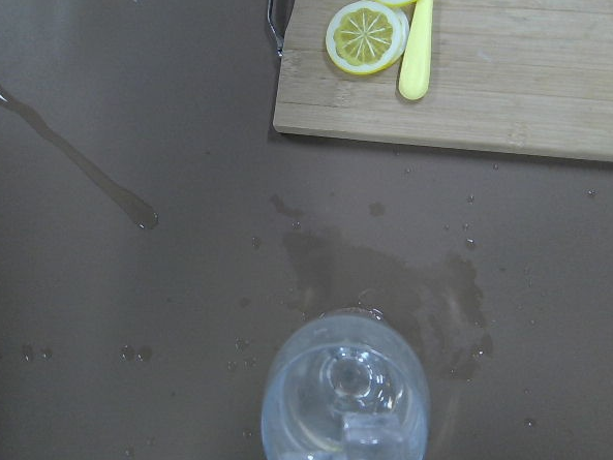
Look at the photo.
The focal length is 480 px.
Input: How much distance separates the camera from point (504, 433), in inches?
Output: 13.9 inches
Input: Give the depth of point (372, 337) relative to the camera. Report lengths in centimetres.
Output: 21.8 centimetres
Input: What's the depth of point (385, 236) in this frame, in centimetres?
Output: 37.8 centimetres
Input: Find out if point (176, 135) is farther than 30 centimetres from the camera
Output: yes
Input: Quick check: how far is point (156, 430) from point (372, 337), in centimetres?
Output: 25.1 centimetres
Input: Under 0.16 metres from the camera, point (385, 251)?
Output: no
